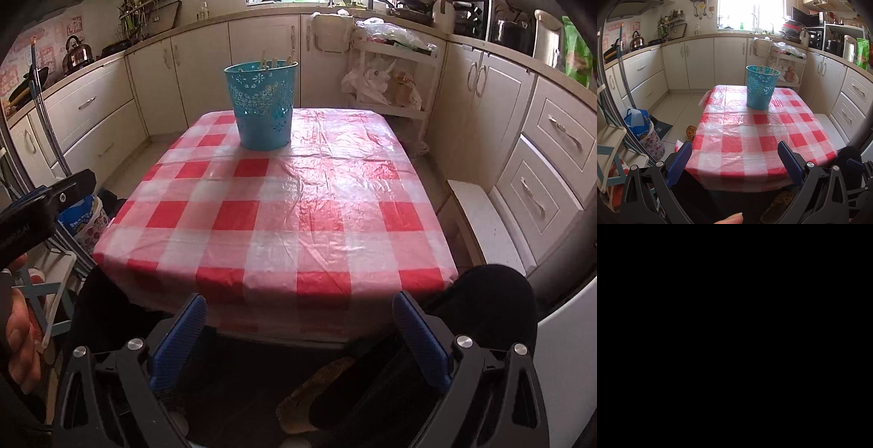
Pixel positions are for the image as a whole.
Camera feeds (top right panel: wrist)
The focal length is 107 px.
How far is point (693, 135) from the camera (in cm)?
75.3
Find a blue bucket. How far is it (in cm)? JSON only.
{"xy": [760, 89], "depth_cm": 37.1}
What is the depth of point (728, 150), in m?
0.27
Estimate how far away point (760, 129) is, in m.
0.35
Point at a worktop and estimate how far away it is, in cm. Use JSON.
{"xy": [752, 138], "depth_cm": 31.5}
